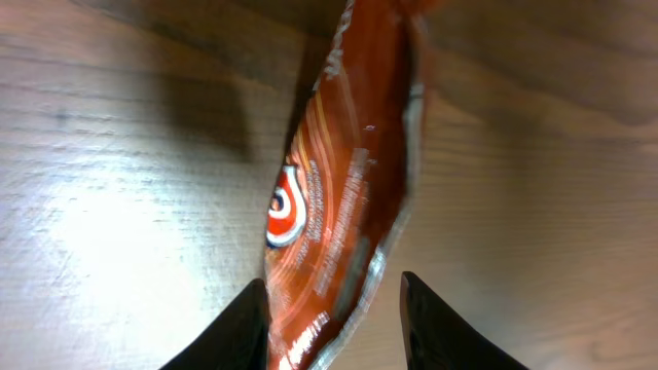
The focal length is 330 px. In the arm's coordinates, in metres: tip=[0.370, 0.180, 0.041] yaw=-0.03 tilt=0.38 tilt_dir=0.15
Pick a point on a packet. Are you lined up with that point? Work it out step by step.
Packet: at (343, 190)
Spot straight below the gripper: (294, 250)
Error right in the picture ~ 0.015 m
Error up in the picture ~ 0.024 m
Picture right, in the arm's axes = (cos(yaw), sin(yaw)) = (cos(-0.03), sin(-0.03)) = (1.000, -0.030)
Picture up, in the arm's axes = (-sin(yaw), cos(yaw)) = (0.030, 1.000)
Move = error right * picture right + error up * picture up = 0.015 * (1.000, -0.030) + 0.024 * (0.030, 1.000) = (0.016, 0.024) m
Target = tip + move = (0.370, 0.180) + (0.016, 0.024) = (0.386, 0.204) m
Distance to move = sqrt(0.016**2 + 0.024**2) = 0.029 m
Lined up (within 0.02 m)? 0.029 >= 0.02, so no
